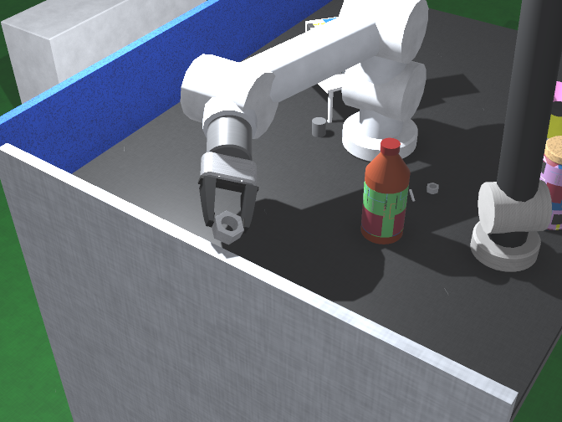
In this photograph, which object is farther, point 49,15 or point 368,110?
point 49,15

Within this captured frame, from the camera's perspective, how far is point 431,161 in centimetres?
143.3

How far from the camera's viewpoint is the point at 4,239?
2.43 meters

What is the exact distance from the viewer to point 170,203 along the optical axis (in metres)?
1.34

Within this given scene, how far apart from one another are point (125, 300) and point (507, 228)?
0.62 metres

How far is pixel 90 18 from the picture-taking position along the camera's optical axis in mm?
2617

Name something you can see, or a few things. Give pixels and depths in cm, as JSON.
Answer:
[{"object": "bottle", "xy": [385, 195], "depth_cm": 118.9}, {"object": "nut", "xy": [225, 234], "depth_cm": 103.7}, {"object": "cap", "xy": [319, 126], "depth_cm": 148.3}]

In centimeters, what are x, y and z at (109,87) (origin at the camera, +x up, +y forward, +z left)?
(23.2, 141.3, 32.3)

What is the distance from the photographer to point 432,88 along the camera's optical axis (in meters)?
1.64

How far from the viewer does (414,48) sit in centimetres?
130.1

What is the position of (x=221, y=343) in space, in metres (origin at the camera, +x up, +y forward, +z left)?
(-0.202, 1.151, 0.091)

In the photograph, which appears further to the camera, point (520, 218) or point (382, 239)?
point (382, 239)

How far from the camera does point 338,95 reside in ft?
5.33

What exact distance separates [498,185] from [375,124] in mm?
323

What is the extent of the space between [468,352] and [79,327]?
74.5 centimetres

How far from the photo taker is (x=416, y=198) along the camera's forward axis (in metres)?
1.35

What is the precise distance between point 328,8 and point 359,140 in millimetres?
656

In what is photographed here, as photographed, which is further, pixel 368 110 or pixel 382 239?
pixel 368 110
